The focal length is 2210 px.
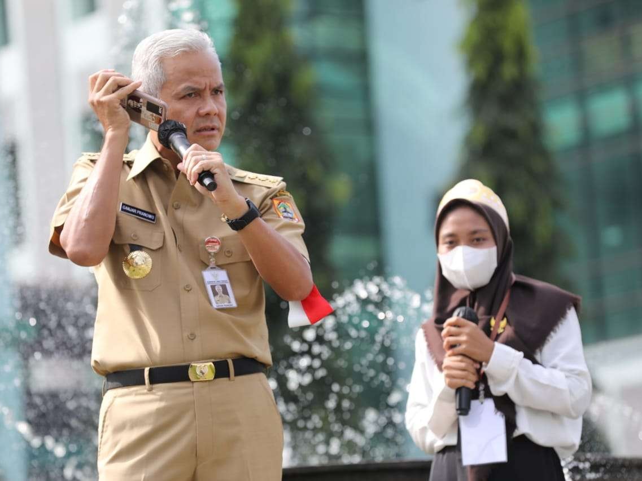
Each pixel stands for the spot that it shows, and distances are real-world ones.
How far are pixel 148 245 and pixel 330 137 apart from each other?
100 ft

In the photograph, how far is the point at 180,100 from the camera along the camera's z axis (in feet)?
17.0

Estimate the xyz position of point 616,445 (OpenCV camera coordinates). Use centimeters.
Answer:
(321, 222, 2404)

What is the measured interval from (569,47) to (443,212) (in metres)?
33.7

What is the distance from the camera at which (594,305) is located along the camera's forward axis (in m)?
38.8

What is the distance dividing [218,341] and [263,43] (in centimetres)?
2588

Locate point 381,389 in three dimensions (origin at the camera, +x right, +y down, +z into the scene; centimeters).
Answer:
(88, 217, 3222)

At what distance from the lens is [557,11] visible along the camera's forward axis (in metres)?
40.3

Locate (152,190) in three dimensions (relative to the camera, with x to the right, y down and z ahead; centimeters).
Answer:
(-39, -12, 516)

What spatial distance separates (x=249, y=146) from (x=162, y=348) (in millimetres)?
24248

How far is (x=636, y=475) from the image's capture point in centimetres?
847

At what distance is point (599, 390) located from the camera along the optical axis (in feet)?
68.8

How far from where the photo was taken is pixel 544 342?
6.47 metres

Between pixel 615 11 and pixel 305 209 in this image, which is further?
pixel 615 11

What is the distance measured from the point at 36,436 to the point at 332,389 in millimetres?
10511

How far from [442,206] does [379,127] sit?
3114 centimetres

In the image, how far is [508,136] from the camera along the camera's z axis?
33331mm

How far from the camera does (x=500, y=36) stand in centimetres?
3396

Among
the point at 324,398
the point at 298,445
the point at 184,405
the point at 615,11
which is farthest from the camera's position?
the point at 615,11

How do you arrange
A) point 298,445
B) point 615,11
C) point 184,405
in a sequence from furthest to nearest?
1. point 615,11
2. point 298,445
3. point 184,405

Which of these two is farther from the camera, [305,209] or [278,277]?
[305,209]

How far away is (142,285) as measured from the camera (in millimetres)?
4923
